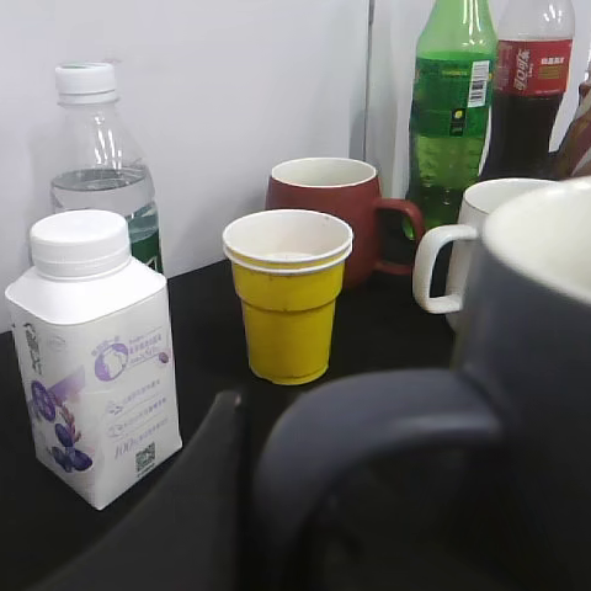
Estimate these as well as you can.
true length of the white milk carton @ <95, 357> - 12.5 centimeters
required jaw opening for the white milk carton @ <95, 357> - 6.6 centimeters
